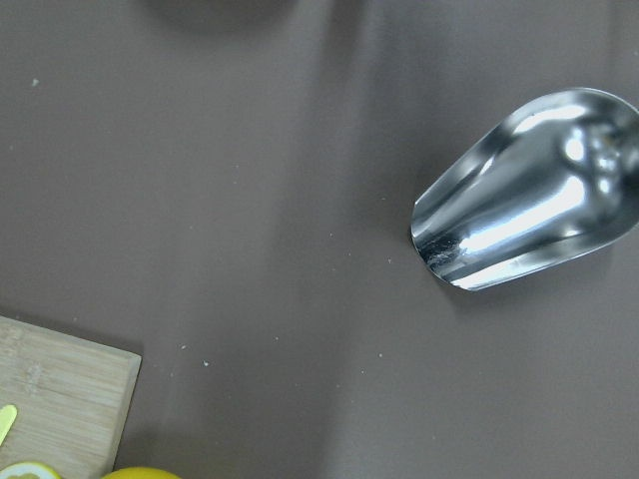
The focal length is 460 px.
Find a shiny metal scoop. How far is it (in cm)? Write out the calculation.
Location: (542, 194)
Opposite edges: (505, 118), (556, 264)
Apparent span = √((556 − 505)² + (264 − 118)²) = 155 px
Actual span ≈ 9.6 cm
Distance = focal length × actual span ÷ apparent span = 460 × 9.6 ÷ 155 = 28.5 cm
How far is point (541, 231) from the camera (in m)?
0.287
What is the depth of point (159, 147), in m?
0.335
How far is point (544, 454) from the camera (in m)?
0.292
